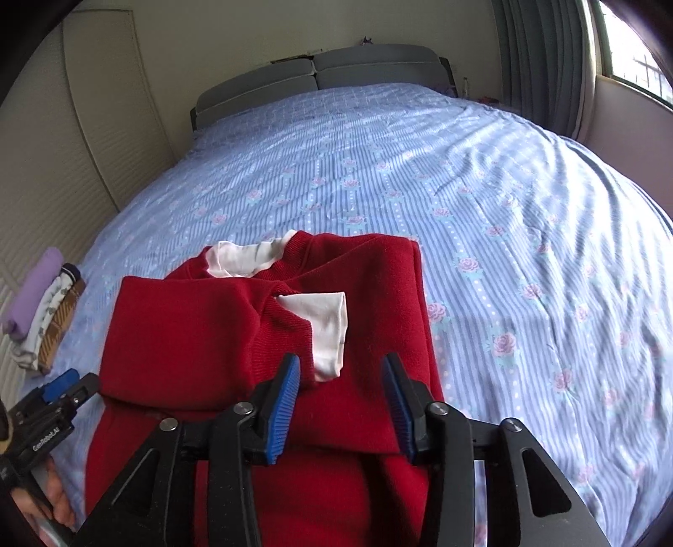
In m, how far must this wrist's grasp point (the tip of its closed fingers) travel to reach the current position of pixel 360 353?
0.04

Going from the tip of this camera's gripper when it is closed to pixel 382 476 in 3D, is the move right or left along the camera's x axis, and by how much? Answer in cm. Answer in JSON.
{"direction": "right", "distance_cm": 2.4}

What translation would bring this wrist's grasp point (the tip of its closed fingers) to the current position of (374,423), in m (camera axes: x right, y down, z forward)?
(0.019, 0.042, 0.006)

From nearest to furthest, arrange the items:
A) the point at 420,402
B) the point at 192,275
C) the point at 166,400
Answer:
1. the point at 420,402
2. the point at 166,400
3. the point at 192,275

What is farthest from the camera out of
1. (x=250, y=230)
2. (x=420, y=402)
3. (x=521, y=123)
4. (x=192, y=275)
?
(x=521, y=123)

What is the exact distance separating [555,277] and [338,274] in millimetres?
214

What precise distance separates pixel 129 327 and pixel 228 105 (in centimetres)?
178.8

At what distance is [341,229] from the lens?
0.28m

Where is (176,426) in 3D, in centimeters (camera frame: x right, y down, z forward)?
(-5.2, 4.4, 6.2)

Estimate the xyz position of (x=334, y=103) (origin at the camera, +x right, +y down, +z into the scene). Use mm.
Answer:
(-31, -898, 1018)

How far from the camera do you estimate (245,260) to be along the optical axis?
0.27m

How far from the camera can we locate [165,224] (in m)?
0.41

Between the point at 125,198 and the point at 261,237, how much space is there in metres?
1.74

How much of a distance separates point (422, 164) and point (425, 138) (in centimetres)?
16.3

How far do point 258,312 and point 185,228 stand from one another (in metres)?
0.30

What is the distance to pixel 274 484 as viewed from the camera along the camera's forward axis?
129 mm

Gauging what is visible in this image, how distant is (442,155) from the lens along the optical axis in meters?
0.38

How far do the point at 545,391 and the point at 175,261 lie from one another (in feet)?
1.45

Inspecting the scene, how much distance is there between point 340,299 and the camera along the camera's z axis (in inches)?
7.26

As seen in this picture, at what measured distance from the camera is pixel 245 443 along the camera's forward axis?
62 mm

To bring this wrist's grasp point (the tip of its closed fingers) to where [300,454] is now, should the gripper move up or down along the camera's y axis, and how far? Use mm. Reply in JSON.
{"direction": "down", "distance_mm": 72}

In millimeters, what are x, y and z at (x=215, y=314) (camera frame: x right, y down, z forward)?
(-98, 20, 186)

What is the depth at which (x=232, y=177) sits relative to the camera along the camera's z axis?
0.48 metres

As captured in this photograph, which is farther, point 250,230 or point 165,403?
point 250,230

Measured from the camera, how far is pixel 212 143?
1068mm

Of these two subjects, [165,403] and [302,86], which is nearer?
[165,403]

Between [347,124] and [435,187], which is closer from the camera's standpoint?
[435,187]
